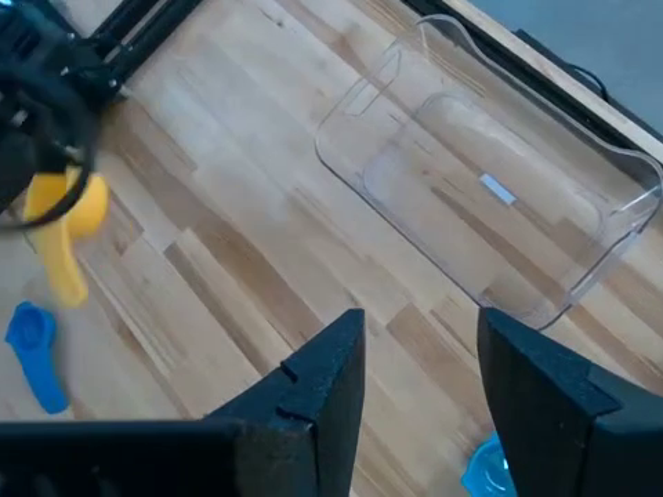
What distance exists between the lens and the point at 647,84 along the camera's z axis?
1.16 metres

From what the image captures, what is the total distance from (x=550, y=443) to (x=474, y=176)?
0.41 meters

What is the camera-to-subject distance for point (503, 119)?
449mm

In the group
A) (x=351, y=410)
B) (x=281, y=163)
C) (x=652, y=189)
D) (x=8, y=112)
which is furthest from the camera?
(x=281, y=163)

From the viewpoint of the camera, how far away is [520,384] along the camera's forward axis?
7.6 cm

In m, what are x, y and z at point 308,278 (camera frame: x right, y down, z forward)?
(-0.023, 0.032, 0.491)

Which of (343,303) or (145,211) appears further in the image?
(145,211)

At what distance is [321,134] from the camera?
0.52 metres

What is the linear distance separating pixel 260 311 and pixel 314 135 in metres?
0.21

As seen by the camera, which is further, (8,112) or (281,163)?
(281,163)

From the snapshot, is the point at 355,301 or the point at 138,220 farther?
the point at 138,220

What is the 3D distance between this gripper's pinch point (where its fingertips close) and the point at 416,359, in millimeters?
349

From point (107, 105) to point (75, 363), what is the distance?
328 mm

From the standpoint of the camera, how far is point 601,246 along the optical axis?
39.8 centimetres

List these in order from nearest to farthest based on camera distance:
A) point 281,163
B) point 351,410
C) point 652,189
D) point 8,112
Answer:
point 351,410
point 8,112
point 652,189
point 281,163

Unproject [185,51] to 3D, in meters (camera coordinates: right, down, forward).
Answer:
(-0.185, -0.253, 0.598)

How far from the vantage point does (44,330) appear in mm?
564

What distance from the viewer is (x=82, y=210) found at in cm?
41.2

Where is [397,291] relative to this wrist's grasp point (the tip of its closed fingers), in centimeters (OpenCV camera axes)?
(4.5, 2.6, 34.9)

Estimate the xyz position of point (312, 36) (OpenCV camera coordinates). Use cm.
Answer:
(-2.1, -25.4, 54.2)

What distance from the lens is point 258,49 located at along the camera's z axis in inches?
22.16

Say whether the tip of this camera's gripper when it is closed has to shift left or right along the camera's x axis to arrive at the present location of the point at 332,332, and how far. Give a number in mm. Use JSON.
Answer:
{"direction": "left", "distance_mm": 23}

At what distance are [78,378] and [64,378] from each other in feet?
0.06

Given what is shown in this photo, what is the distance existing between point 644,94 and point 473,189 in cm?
108.1

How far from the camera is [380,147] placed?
0.49m

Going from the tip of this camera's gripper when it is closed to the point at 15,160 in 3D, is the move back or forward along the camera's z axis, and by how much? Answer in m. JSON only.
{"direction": "forward", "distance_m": 0.217}

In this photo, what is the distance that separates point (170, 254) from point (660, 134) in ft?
4.16
